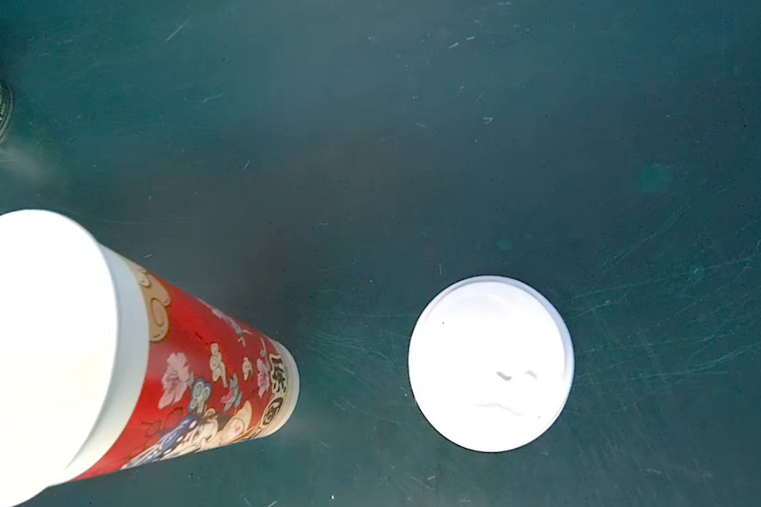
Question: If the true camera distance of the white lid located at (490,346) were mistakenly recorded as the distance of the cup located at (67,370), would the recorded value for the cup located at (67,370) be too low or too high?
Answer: too high

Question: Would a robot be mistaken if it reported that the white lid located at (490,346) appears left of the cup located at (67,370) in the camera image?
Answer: yes

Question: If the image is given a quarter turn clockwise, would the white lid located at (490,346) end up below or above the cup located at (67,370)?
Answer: below

